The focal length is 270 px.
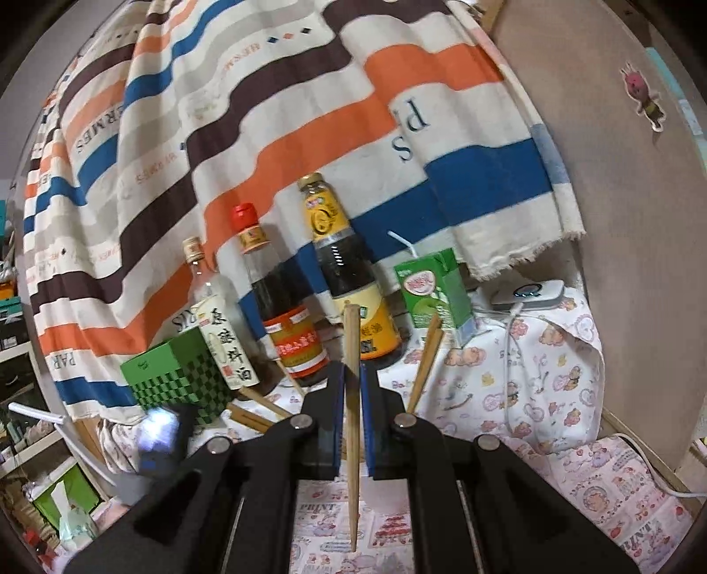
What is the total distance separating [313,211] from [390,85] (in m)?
0.163

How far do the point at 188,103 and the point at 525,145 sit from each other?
1.606 feet

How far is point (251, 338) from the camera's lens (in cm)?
37.1

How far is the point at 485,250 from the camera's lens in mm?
215

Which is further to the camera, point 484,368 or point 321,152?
point 321,152

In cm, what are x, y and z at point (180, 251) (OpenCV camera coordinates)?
(-29.7, -8.1, 39.7)

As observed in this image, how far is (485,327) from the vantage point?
28.8 cm

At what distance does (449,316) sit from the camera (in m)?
0.273

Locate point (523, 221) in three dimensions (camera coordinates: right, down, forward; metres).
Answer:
(0.163, -0.073, 0.212)

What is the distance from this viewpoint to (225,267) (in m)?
0.357

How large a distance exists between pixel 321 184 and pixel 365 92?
0.484ft

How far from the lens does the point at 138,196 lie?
324 mm

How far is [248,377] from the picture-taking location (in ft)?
1.150

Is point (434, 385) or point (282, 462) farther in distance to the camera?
point (434, 385)

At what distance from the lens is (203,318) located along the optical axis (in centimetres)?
34.1

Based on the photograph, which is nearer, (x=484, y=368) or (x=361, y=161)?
(x=484, y=368)

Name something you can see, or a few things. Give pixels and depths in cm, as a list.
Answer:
- green checkered box [178, 379]: 30.8 cm
- striped cloth [264, 110]: 27.9 cm
- green drink carton [435, 291]: 27.6 cm

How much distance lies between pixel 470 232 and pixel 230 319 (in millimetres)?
310
